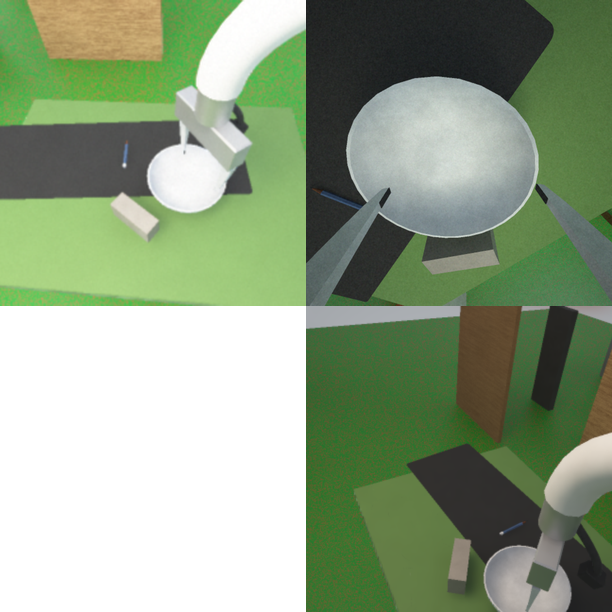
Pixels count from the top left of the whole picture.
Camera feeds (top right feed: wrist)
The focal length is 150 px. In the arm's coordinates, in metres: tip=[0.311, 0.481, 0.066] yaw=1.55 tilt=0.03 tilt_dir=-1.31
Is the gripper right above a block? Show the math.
Block: pixel (460, 252)
Spot straight below the gripper: (463, 145)
Offset right in the picture ≈ -0.006 m
Offset up in the picture ≈ -0.142 m
Picture right, in the arm's axes = (cos(yaw), sin(yaw)) = (cos(1.55), sin(1.55)) = (0.021, 1.000)
Picture up, in the arm's axes = (-sin(yaw), cos(yaw)) = (-1.000, 0.021)
Move = offset right · picture right + offset up · picture up = -0.006 · (0.021, 1.000) + (-0.142) · (-1.000, 0.021) = (0.142, -0.009) m
New position = tip + move = (0.311, 0.481) + (0.142, -0.009) = (0.453, 0.472) m
Distance to move = √(0.142² + (-0.009)²) = 0.142 m
Lined up (within 0.02 m)? 0.142 ≥ 0.02, so no
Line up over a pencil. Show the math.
Pencil: pixel (338, 198)
Spot straight below the gripper: (463, 145)
Offset right in the picture ≈ -0.190 m
Offset up in the picture ≈ -0.084 m
Picture right, in the arm's axes = (cos(yaw), sin(yaw)) = (cos(1.55), sin(1.55)) = (0.021, 1.000)
Picture up, in the arm's axes = (-sin(yaw), cos(yaw)) = (-1.000, 0.021)
Move = offset right · picture right + offset up · picture up = -0.190 · (0.021, 1.000) + (-0.084) · (-1.000, 0.021) = (0.080, -0.192) m
New position = tip + move = (0.311, 0.481) + (0.080, -0.192) = (0.391, 0.289) m
Distance to move = √(0.080² + (-0.192)²) = 0.208 m
Already lined up (within 0.02 m)? 0.208 ≥ 0.02, so no
